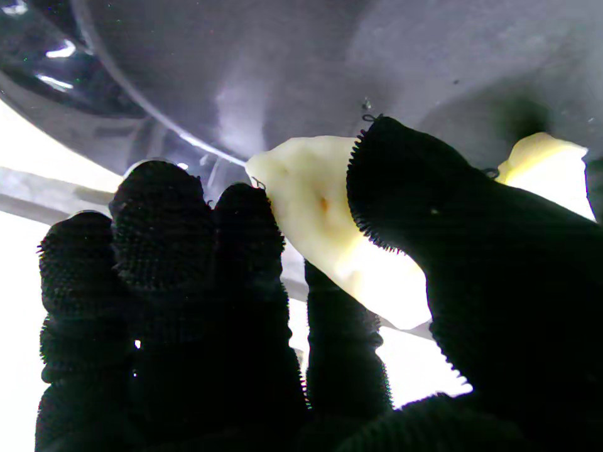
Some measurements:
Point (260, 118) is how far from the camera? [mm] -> 154 millimetres
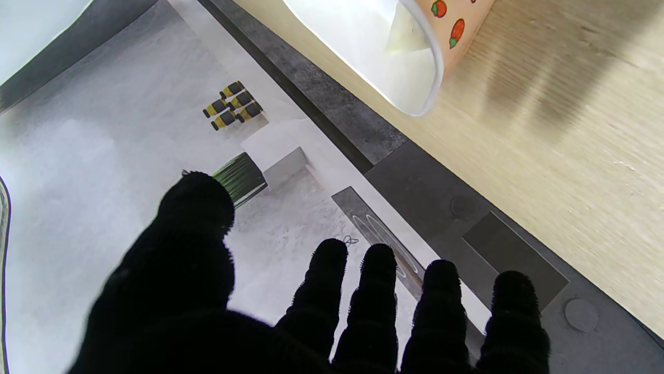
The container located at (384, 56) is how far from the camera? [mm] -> 230 millimetres
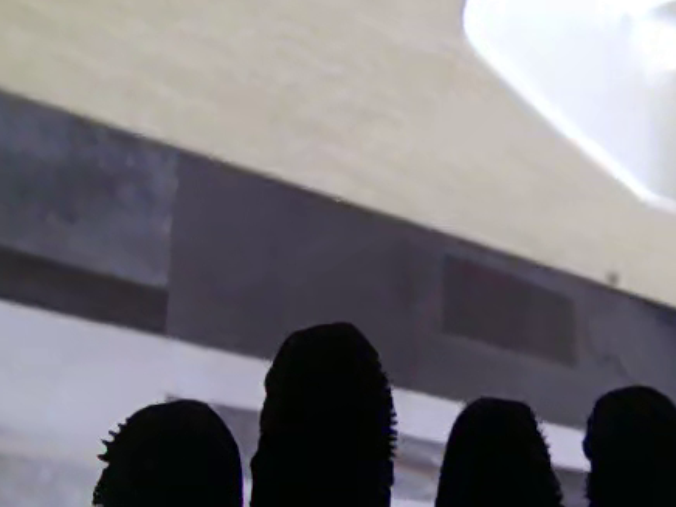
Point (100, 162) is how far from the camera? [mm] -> 432 millimetres
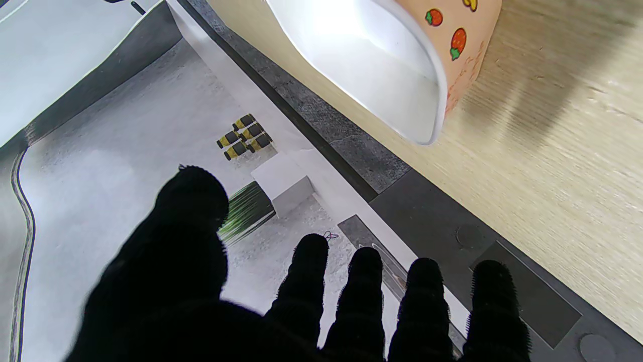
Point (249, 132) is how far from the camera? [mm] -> 574 millimetres
